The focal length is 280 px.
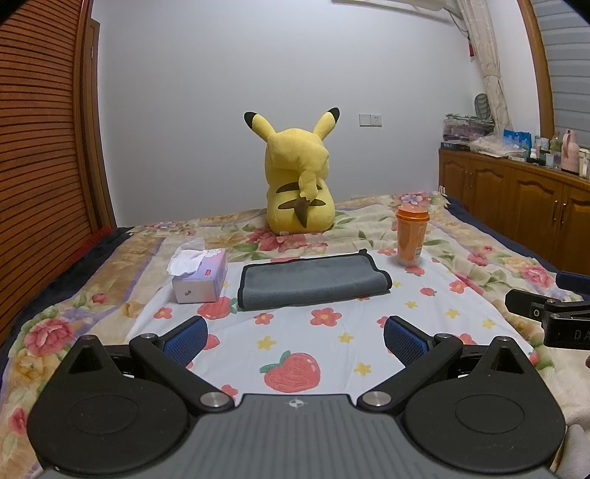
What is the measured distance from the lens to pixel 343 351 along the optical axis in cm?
38.3

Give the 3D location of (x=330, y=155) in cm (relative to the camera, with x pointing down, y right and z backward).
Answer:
(-69.0, 22.5, -181.2)

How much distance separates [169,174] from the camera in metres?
1.712

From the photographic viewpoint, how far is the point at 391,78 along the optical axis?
1.603 meters

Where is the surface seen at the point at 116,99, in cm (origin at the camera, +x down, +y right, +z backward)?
(-112.5, -130.9, -141.5)

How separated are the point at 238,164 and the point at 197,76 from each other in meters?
0.703

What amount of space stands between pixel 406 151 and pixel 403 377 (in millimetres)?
2099

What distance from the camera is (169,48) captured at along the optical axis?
1335mm

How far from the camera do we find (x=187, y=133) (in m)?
1.619

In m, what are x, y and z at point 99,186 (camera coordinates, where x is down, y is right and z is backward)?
(-0.484, -1.401, -1.522)

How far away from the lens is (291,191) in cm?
87.1

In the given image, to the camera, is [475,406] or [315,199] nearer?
[475,406]

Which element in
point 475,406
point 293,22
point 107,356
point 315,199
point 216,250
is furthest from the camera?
point 293,22

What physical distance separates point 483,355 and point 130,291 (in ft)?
2.313

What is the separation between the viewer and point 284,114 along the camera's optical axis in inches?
65.31

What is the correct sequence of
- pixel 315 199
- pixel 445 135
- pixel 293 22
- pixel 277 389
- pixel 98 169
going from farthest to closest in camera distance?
pixel 445 135 → pixel 98 169 → pixel 293 22 → pixel 315 199 → pixel 277 389

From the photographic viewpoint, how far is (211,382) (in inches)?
13.18

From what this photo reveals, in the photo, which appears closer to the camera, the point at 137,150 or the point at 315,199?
the point at 315,199

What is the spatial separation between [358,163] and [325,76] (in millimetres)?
670

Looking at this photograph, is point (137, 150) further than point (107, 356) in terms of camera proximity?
Yes

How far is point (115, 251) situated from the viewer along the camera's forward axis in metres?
0.770

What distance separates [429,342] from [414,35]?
7.724 feet

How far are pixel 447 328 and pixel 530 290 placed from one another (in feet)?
1.066
